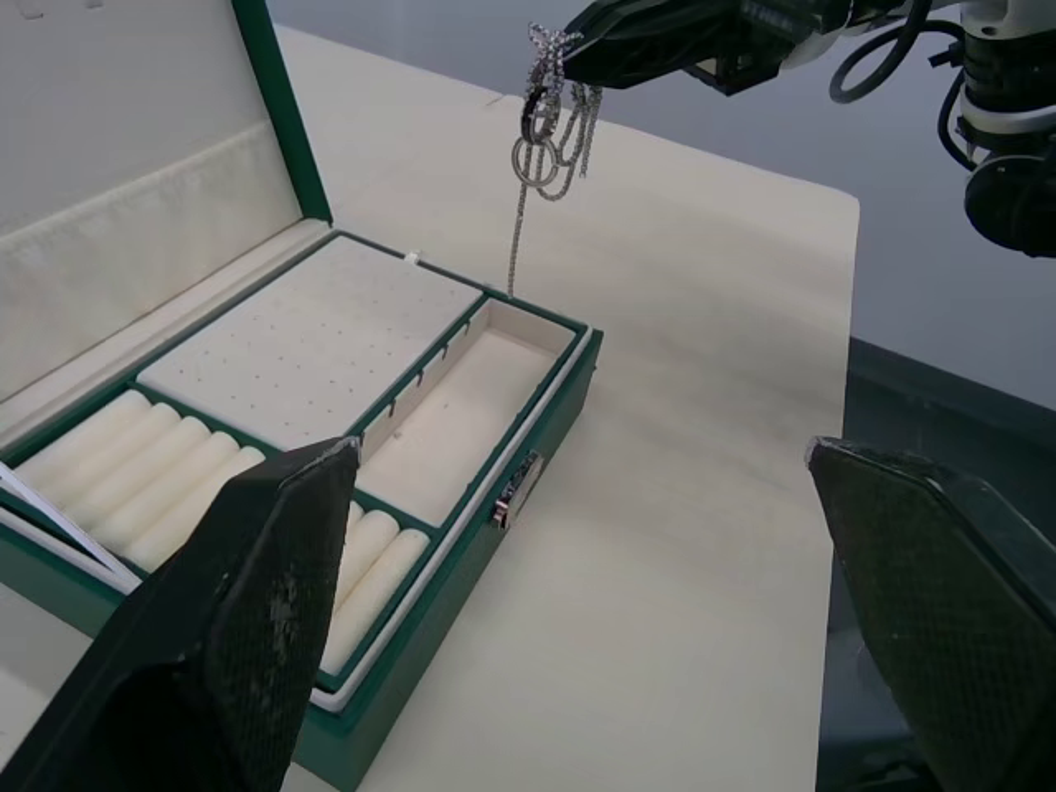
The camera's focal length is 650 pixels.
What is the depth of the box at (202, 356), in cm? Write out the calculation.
True span ≈ 24.2 cm
Edges: (48, 610), (316, 172)
Span in the image = √((316 − 48)² + (610 − 172)²) = 513 px
Depth = focal length × true span / span in the image = 650 × 24.2 / 513 = 30.7 cm
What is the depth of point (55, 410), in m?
0.25
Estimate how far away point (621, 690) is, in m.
0.26
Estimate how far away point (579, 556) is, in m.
0.31
